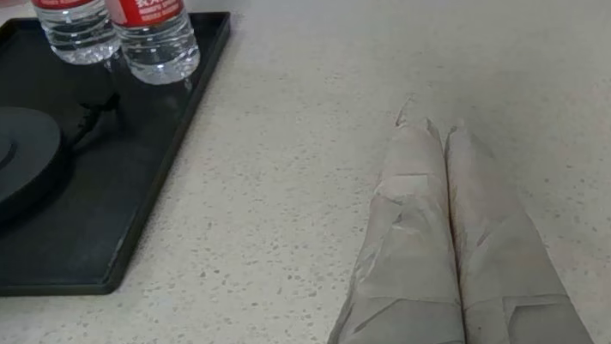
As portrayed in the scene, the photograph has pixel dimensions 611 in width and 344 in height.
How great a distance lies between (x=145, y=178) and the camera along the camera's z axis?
1.405 ft

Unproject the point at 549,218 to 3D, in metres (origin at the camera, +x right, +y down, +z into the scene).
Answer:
(0.157, 0.030, 0.336)

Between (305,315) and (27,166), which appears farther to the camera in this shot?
(27,166)

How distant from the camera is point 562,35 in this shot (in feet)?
1.606

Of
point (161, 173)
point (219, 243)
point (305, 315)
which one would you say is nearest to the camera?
point (305, 315)

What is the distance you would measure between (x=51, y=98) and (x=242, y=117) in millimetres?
185

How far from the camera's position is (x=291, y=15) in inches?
23.05

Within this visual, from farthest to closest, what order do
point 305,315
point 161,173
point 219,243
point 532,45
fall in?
point 532,45, point 161,173, point 219,243, point 305,315

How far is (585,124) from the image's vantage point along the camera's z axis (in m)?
0.394

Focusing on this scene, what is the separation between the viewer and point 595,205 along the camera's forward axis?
0.336 m

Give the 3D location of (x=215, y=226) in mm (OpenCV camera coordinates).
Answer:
(-59, 36, 382)

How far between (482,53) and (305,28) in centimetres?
18.0

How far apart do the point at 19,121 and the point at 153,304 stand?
22.7 cm

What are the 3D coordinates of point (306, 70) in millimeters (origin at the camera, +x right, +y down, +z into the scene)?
(2, -91, 504)

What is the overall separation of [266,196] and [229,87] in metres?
0.143

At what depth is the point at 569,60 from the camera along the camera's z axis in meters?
0.458

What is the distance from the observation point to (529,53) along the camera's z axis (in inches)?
18.72

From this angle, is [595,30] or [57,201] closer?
[57,201]

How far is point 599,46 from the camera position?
46.7 cm

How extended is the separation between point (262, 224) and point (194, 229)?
45 millimetres

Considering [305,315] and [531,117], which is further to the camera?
[531,117]

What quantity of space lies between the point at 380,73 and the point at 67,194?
0.869 ft

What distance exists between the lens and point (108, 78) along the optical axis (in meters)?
0.532
